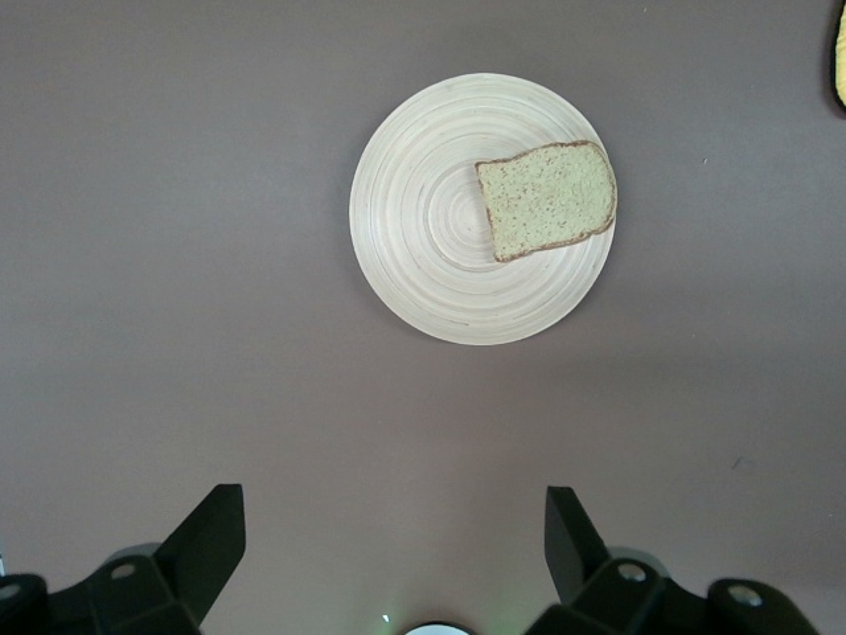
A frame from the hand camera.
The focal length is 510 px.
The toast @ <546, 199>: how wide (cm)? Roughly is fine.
~14 cm
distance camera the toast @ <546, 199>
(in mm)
~573 mm
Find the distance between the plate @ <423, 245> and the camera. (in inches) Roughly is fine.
~24 in
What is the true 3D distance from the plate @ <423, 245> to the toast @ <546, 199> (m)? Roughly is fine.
~0.15 m
